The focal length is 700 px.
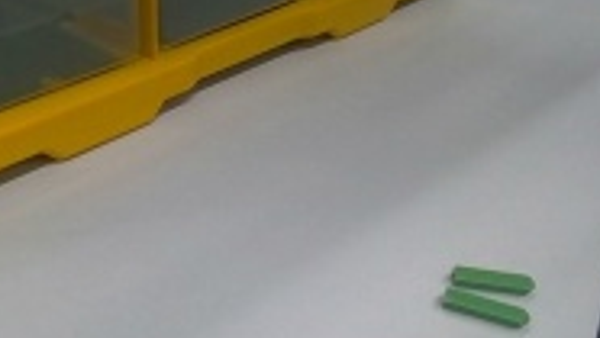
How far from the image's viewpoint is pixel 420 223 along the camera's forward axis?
0.887ft

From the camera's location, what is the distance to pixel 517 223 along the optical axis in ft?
0.908

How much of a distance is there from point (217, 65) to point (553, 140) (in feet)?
0.511

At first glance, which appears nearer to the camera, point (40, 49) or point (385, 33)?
point (40, 49)

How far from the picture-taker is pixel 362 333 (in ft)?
0.724

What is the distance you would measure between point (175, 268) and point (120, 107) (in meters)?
0.091

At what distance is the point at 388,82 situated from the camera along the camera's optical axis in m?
0.367

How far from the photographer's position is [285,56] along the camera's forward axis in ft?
1.256

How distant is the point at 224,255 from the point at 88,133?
8.8 cm

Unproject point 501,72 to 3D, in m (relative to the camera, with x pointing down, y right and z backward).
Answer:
(-0.050, 0.103, -0.387)

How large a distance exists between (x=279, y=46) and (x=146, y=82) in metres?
0.093

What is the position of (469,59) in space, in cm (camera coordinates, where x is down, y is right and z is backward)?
(-5.9, 8.9, -39.9)

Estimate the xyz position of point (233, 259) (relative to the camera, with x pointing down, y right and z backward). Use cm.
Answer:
(3.1, -2.4, -24.2)

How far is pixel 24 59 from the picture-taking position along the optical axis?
10.33 inches

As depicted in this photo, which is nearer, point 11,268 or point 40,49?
point 11,268

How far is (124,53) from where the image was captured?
30.0 cm

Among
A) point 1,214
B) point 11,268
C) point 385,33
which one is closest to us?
point 11,268

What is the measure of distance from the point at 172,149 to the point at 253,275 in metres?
0.085

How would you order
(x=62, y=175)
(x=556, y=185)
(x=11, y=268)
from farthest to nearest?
(x=556, y=185) > (x=62, y=175) > (x=11, y=268)

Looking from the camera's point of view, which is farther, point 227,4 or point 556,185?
point 227,4

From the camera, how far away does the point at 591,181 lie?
0.308 metres

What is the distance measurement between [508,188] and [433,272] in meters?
0.067

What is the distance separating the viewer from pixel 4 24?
0.249m
